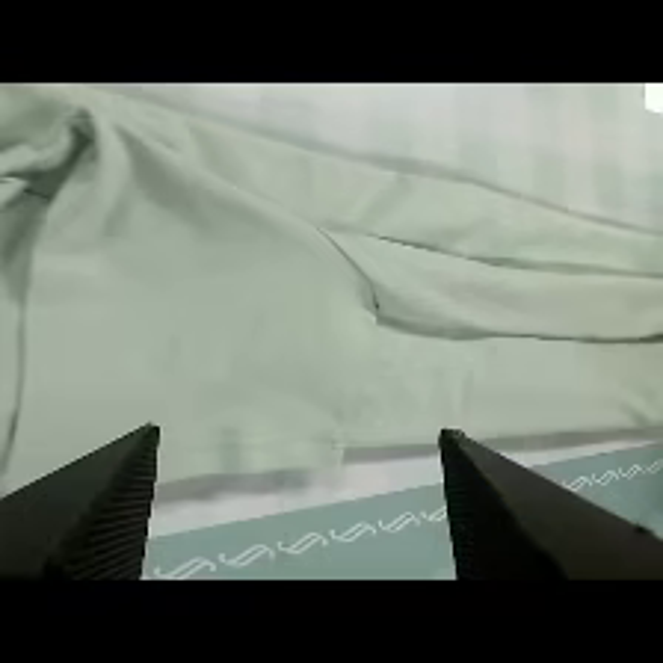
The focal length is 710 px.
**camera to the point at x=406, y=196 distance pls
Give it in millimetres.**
approximately 457 millimetres

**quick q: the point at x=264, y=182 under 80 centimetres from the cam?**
yes

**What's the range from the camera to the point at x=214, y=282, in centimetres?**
approximately 38 centimetres

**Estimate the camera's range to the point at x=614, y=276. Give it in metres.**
approximately 0.57 metres

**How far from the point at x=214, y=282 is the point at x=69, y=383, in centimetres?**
approximately 9 centimetres

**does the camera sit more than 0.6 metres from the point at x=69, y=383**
no

